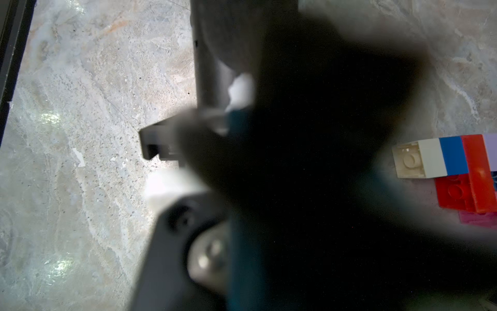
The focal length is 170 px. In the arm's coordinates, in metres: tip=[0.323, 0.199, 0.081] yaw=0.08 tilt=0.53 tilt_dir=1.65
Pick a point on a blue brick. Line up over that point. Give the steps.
Blue brick: pixel (453, 150)
Going straight down, the gripper lands at: (254, 214)
Error right in the image ≈ 0.170 m
Error up in the image ≈ 0.058 m
Image right, in the arm's axes = (cos(yaw), sin(yaw)) = (cos(0.08), sin(0.08)) = (0.997, 0.080)
Image up, in the arm's axes = (-sin(yaw), cos(yaw)) = (-0.080, 0.997)
Move = error right × image right + error up × image up = 0.170 × (0.997, 0.080) + 0.058 × (-0.080, 0.997) = (0.165, 0.071) m
Target = tip + move = (0.323, 0.199) + (0.165, 0.071) = (0.488, 0.270) m
Length of the move = √(0.165² + 0.071²) = 0.180 m
Lined up before the move (within 0.02 m)? 0.180 ≥ 0.02, so no
